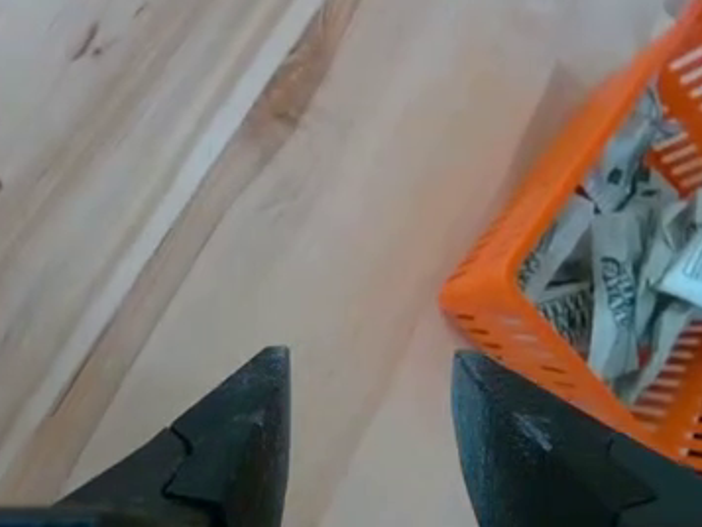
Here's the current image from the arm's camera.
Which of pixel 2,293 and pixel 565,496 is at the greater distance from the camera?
pixel 2,293

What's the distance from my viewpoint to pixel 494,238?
22.0cm

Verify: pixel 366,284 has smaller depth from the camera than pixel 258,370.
no

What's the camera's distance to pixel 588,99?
27.6cm

